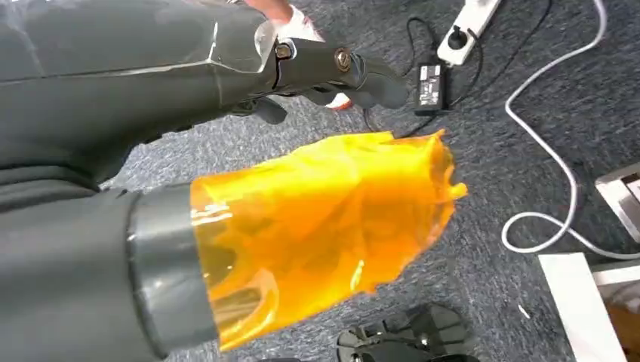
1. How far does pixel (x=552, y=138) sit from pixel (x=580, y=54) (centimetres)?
Somewhere around 15.7 cm.
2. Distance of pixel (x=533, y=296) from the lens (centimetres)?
Pixel (x=533, y=296) sits about 49.9 cm away.
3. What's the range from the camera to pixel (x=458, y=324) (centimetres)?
52.3 cm, roughly.
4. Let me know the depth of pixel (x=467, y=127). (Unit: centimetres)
Looks like 58.7 cm.
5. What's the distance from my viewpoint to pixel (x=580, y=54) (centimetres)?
The camera is 54.4 cm from pixel (x=580, y=54).
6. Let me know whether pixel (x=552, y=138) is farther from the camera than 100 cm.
no
